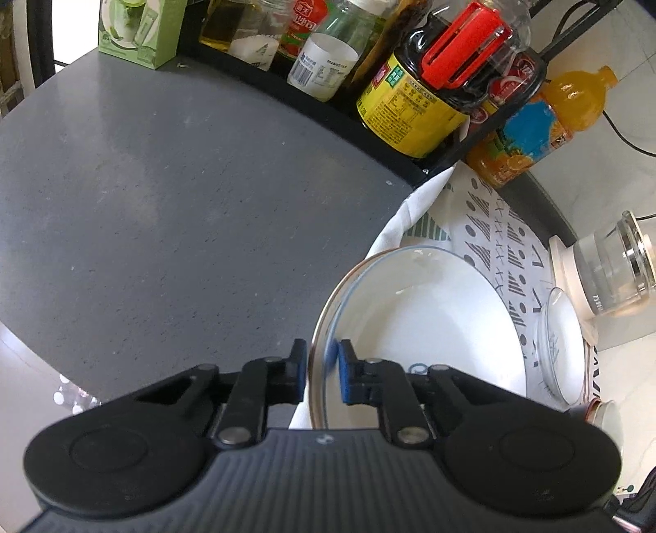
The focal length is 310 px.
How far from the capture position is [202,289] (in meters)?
0.183

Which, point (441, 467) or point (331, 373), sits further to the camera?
point (331, 373)

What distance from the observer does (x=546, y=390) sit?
311mm

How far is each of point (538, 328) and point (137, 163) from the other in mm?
483

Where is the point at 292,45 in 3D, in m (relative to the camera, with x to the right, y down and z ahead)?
(-0.033, -0.236, 0.250)

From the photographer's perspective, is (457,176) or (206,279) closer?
(206,279)

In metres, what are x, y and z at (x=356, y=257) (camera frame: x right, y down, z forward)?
(0.026, -0.014, 0.243)

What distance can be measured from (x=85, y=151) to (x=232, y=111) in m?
0.135

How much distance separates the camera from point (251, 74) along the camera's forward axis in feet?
0.816

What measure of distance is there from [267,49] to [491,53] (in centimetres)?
20.8

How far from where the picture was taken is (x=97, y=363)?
0.138m

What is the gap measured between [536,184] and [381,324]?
45.7cm

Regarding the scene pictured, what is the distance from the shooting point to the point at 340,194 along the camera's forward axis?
10.21 inches

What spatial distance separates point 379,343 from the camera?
0.195m

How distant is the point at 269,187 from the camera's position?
9.04 inches

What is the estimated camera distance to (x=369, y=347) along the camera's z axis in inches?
7.48

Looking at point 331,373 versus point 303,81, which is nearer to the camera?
point 331,373
